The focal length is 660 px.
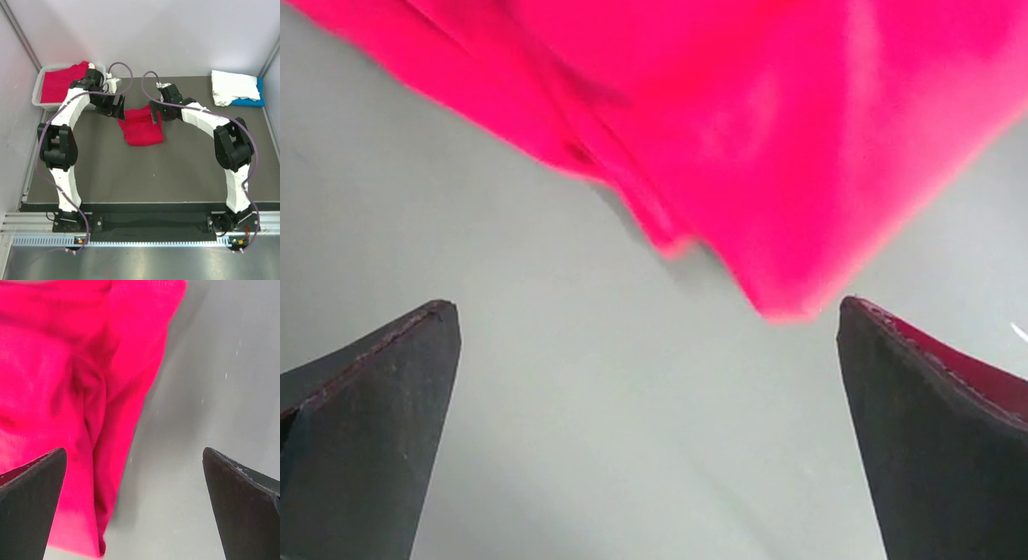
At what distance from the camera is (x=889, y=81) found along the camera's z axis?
23.2cm

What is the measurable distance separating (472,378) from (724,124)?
141 millimetres

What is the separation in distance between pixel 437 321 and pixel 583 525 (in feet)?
0.69

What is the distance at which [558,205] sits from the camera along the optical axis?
249 millimetres

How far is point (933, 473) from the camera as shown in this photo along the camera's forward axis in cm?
10.3

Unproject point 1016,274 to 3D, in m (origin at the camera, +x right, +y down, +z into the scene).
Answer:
(0.194, -0.003, 0.352)

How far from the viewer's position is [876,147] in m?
0.24

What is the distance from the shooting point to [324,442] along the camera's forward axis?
9.0 cm

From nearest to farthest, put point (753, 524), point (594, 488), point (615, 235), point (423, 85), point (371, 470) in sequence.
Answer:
point (371, 470) < point (423, 85) < point (615, 235) < point (594, 488) < point (753, 524)

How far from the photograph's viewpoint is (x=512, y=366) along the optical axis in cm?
27.0

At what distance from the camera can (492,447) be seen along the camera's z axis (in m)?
0.28

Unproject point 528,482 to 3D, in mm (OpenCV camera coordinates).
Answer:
(-56, 89, 295)

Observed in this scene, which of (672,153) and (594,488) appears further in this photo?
(594,488)

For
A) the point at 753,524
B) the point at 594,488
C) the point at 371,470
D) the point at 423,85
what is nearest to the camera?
the point at 371,470

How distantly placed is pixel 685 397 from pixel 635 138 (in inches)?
5.29

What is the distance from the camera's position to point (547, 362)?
27.5 cm

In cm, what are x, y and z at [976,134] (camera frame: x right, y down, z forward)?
(12.5, -5.6, 25.2)

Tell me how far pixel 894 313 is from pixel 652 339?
0.13 metres

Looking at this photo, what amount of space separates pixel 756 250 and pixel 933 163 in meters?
0.08

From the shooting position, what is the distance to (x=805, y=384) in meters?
0.33

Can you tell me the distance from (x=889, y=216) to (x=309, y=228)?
0.21m

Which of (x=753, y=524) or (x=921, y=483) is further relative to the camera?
(x=753, y=524)
